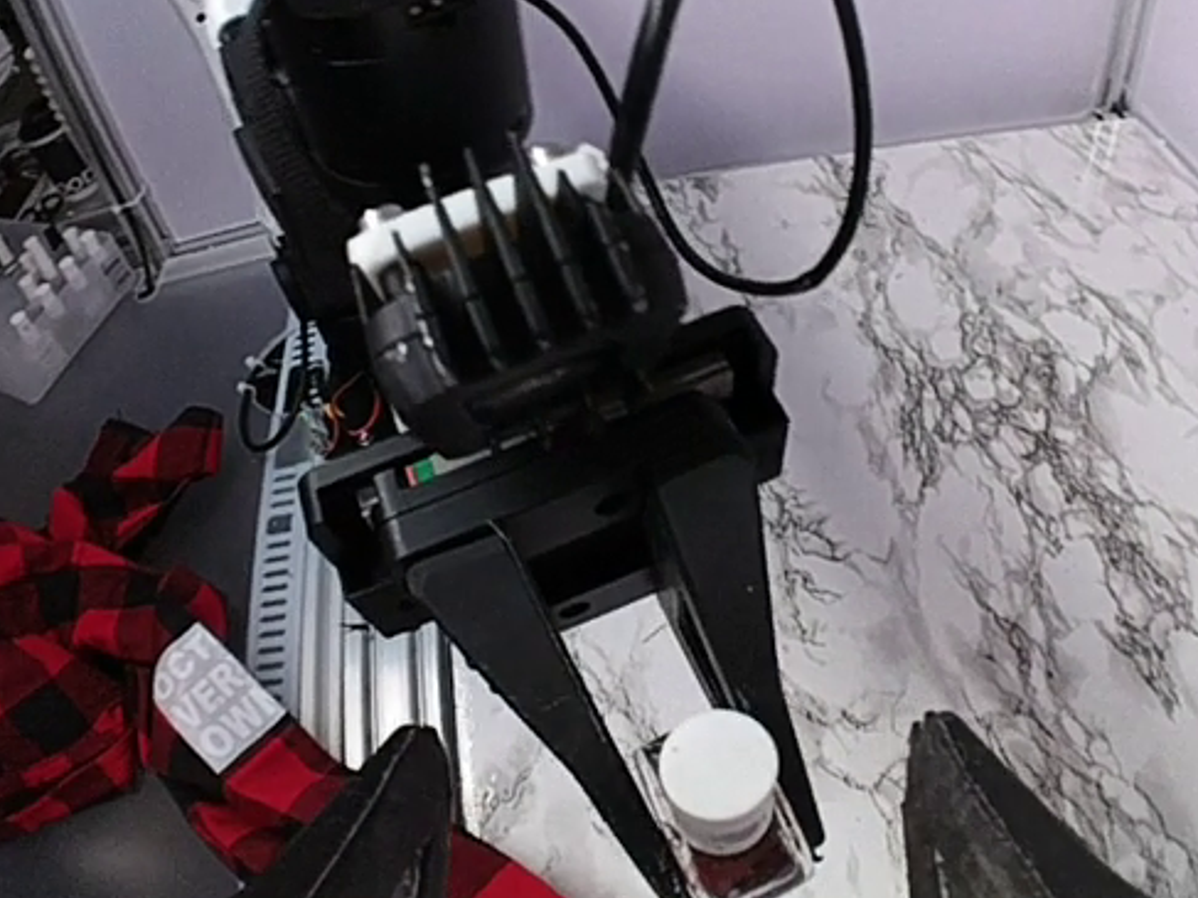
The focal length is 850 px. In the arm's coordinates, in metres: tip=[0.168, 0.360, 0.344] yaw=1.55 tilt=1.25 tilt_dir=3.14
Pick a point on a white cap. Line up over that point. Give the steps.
White cap: at (719, 756)
Going straight down, the gripper lands at: (687, 811)
Error right in the picture ≈ 0.005 m
Error up in the picture ≈ 0.008 m
Picture right, in the arm's axes = (cos(yaw), sin(yaw)) = (cos(1.55), sin(1.55)) = (0.021, 1.000)
Picture up, in the arm's axes = (-sin(yaw), cos(yaw)) = (-1.000, 0.021)
Move = error right * picture right + error up * picture up = 0.005 * (0.021, 1.000) + 0.008 * (-1.000, 0.021) = (-0.008, 0.005) m
Target = tip + move = (0.168, 0.360) + (-0.008, 0.005) = (0.160, 0.365) m
Distance to move = sqrt((-0.008)^2 + 0.005^2) = 0.009 m
Lined up before the move (within 0.02 m)? 0.009 < 0.02, so yes
